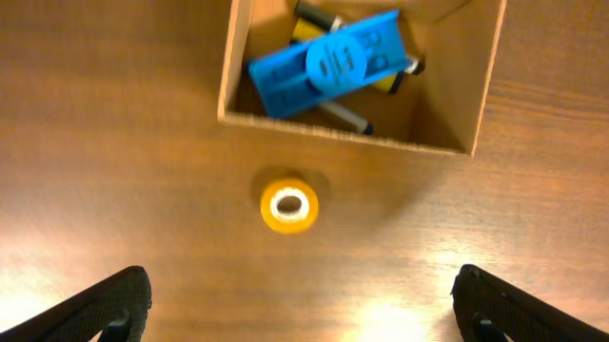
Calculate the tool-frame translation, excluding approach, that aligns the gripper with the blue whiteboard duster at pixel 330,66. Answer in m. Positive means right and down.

[0.022, -0.037]

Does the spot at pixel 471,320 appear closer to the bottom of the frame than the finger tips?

yes

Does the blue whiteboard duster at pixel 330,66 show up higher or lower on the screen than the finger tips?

higher

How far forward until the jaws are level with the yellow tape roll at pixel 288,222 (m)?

0.184

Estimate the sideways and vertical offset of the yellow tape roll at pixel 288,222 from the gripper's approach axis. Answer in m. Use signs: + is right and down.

[-0.016, 0.109]

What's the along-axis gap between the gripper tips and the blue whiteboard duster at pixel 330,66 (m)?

0.211

